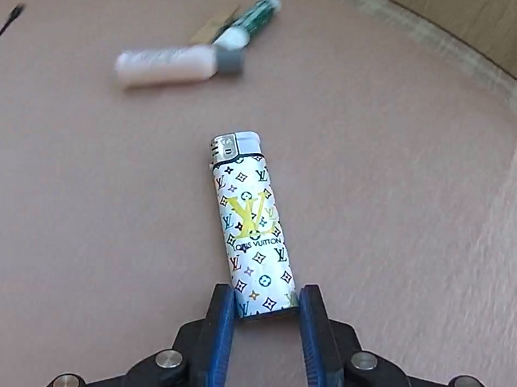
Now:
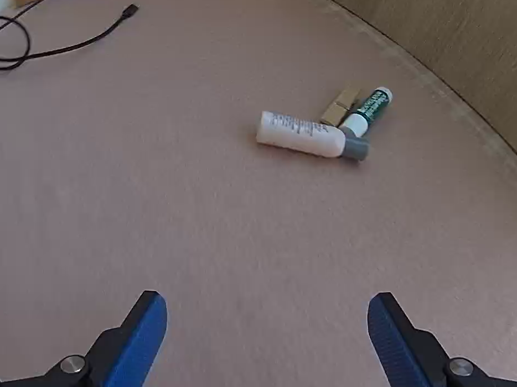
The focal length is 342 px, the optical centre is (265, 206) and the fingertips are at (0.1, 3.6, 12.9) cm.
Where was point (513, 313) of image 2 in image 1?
[482, 210]
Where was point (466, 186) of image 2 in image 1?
[387, 74]
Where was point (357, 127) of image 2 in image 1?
[234, 40]
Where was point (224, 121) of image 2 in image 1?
[91, 79]
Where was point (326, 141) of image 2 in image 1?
[190, 62]
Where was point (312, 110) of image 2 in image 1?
[181, 37]
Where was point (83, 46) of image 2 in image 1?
out of view
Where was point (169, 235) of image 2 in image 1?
[38, 206]
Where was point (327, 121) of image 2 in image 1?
[196, 43]
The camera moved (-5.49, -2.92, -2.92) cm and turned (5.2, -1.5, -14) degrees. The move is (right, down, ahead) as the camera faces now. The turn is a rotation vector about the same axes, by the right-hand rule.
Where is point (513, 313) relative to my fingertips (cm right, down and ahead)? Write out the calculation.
In image 1: (482, 210)
Lens distortion: too large to triangulate
Estimated depth ~ 17.6 cm
Right of the camera ~ 16.6 cm
Down from the camera ~ 7.2 cm
From the fingertips = (right, down, depth) - fingertips = (16.6, 7.2, 17.6) - (0.1, 3.6, 12.9) = (16.5, 3.6, 4.7) cm
If I closed now, would that point be between the fingertips? no
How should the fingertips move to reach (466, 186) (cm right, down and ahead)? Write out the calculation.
In image 1: (387, 74)
Lens distortion: too large to triangulate
Estimated depth ~ 23.0 cm
Right of the camera ~ 15.5 cm
Down from the camera ~ -1.5 cm
From the fingertips = (right, down, depth) - fingertips = (15.5, -1.5, 23.0) - (0.1, 3.6, 12.9) = (15.4, -5.1, 10.1) cm
If I closed now, would that point be between the fingertips? no
